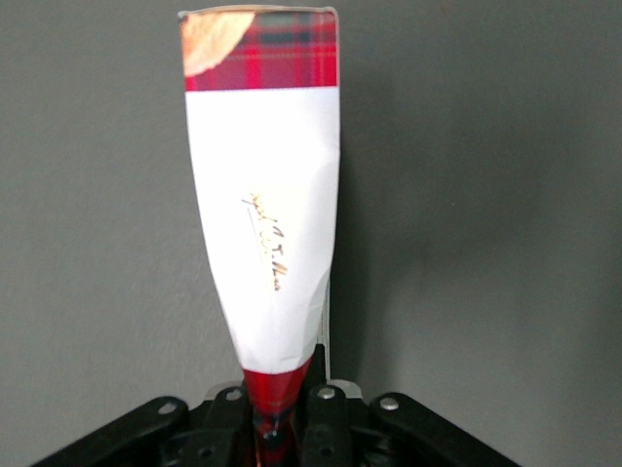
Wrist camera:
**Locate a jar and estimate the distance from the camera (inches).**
Not in the image.

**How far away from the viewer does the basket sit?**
Basket not visible.

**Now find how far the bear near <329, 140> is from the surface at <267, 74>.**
Bear not visible.

